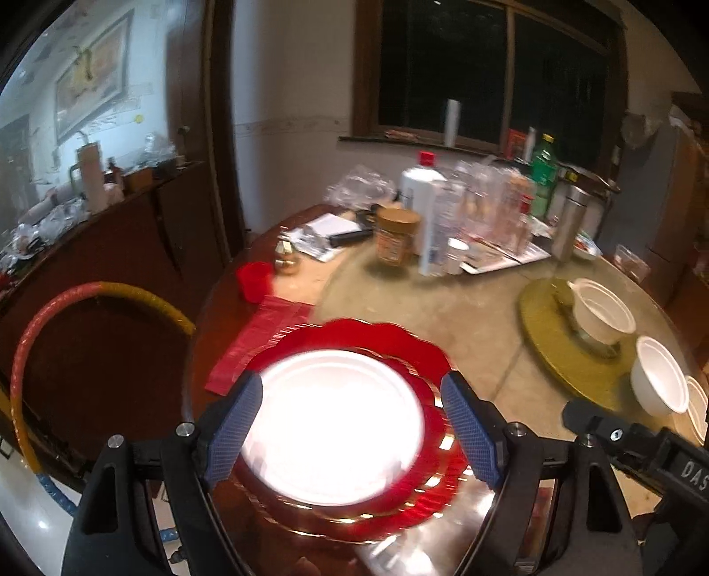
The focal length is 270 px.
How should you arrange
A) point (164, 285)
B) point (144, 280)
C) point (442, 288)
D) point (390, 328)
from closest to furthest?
point (390, 328) < point (442, 288) < point (144, 280) < point (164, 285)

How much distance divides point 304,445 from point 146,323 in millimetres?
905

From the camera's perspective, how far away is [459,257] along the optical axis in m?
0.412

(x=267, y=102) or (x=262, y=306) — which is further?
(x=267, y=102)

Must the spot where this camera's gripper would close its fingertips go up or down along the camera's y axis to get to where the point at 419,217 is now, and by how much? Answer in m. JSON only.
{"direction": "up", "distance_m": 0.163}

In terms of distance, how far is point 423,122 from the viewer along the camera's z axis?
1.328 meters

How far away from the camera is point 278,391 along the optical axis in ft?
0.646

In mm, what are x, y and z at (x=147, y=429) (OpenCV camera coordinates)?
(-735, 468, 698)

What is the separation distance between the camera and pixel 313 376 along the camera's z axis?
20.6 cm

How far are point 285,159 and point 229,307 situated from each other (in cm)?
143.3

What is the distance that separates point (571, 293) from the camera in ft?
1.339

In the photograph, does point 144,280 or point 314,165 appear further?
point 314,165

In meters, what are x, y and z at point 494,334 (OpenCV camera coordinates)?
(0.207, 0.051, 0.357)

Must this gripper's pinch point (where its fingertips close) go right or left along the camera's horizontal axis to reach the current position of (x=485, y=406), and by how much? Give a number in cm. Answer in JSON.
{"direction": "right", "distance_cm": 4.8}

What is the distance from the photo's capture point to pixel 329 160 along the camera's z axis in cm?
147.1

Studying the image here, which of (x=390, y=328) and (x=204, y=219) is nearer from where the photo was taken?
(x=390, y=328)

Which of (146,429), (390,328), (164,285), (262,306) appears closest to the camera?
(390,328)

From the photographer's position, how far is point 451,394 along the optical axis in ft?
0.334

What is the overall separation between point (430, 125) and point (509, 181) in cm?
119.4

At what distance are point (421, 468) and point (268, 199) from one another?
5.913 feet

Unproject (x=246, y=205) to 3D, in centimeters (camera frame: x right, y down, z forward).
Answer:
(-72.4, -65.3, 171.0)

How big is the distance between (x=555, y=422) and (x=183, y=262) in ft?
4.455

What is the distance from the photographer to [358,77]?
1.132m

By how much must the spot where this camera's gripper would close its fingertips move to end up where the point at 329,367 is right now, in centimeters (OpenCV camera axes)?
(-1.7, 1.8, 8.0)

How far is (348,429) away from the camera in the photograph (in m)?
0.176

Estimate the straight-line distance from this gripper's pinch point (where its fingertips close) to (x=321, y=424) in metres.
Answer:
0.075

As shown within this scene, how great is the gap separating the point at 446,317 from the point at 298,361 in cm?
25.1
